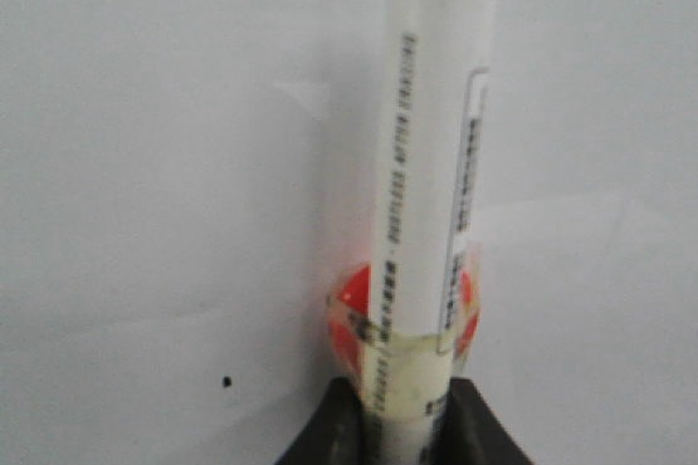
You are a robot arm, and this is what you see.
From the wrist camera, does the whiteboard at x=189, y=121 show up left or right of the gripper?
Left, I think.
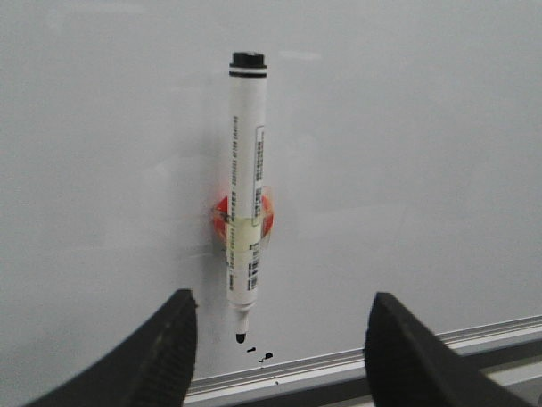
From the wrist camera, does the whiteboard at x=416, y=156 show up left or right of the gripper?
Right, I think.
